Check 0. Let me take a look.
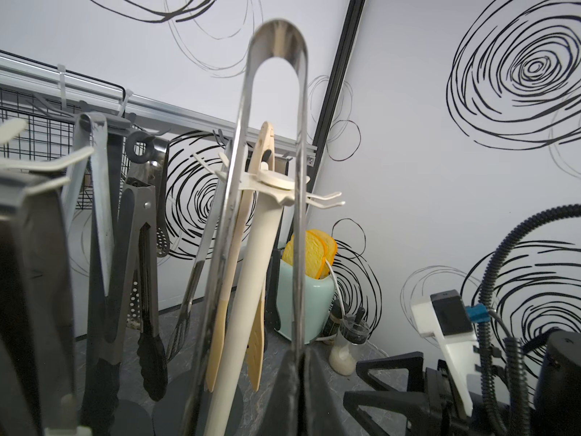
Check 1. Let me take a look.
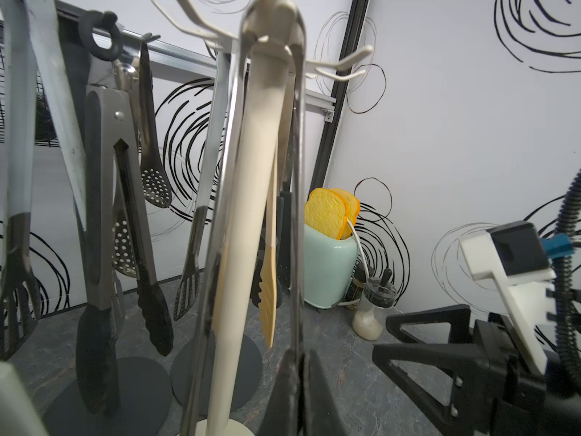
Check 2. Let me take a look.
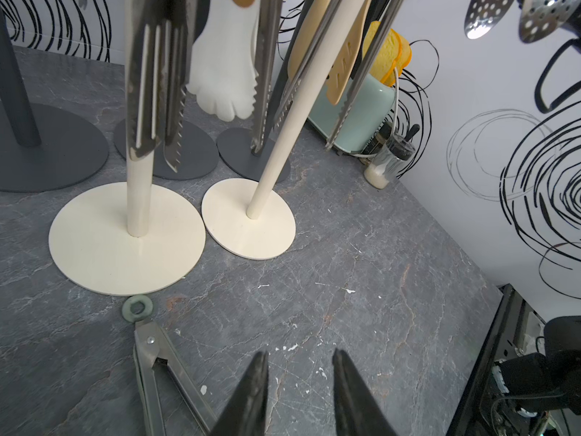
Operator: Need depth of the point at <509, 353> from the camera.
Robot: 410 millimetres.
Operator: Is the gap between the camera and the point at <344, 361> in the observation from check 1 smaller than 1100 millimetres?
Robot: Yes.
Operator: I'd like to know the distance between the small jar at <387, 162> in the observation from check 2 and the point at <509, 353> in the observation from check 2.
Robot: 404 millimetres.
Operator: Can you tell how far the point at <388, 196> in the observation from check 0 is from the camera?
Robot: 654 millimetres.
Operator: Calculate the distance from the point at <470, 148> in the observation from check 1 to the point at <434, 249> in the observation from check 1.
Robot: 225 millimetres.
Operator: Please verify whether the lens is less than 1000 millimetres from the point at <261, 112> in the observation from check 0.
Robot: Yes.
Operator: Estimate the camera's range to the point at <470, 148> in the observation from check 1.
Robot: 498 millimetres.
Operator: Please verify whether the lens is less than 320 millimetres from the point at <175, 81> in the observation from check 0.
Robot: No.
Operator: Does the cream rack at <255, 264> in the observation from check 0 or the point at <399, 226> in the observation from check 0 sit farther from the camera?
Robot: The point at <399, 226> in the observation from check 0.
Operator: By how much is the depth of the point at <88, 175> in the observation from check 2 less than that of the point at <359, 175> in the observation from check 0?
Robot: 421 millimetres.
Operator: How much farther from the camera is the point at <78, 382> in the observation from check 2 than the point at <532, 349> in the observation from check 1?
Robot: 31 millimetres.
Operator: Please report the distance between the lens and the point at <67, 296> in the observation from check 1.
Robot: 469 millimetres.
